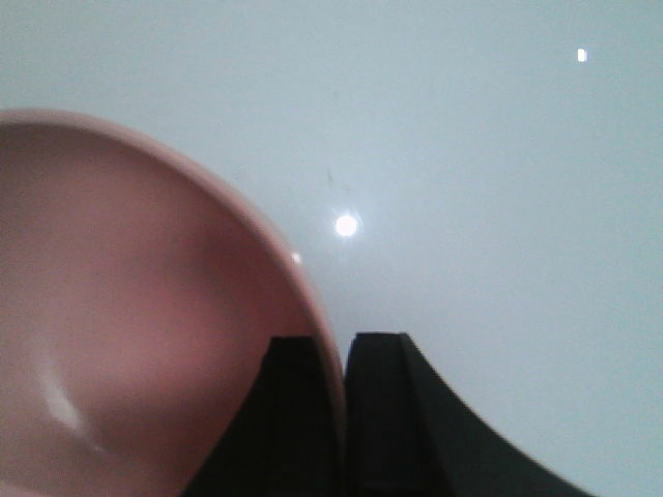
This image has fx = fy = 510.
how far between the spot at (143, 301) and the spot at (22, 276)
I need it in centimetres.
3.4 centimetres
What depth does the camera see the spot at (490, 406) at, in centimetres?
32.1 centimetres
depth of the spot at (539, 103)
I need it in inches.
17.4 inches
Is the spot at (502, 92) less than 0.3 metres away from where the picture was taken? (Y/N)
N
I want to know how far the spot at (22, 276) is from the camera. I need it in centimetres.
14.4 centimetres
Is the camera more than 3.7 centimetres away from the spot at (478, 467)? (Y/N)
Y
